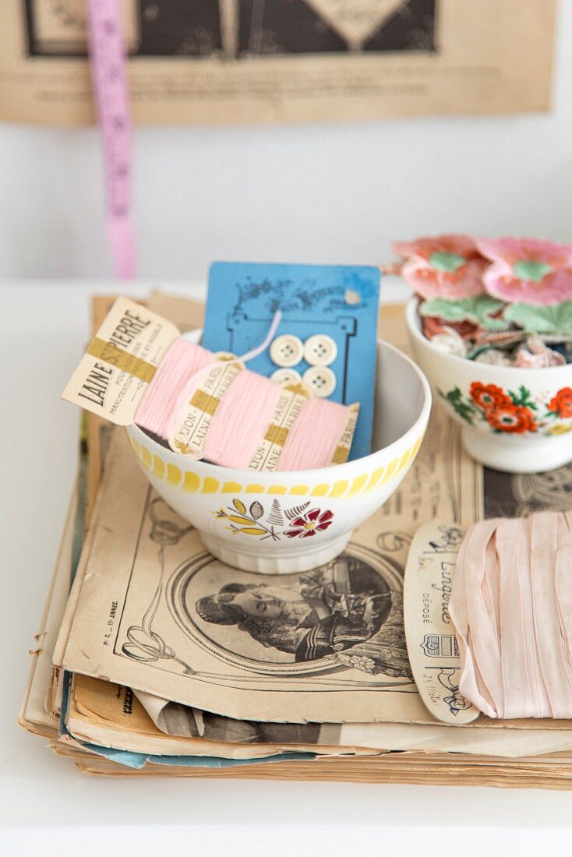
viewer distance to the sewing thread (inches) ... 23.6
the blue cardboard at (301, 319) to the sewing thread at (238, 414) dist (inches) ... 2.7
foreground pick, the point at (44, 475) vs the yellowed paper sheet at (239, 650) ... yellowed paper sheet at (239, 650)
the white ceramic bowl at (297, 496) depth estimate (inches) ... 21.1
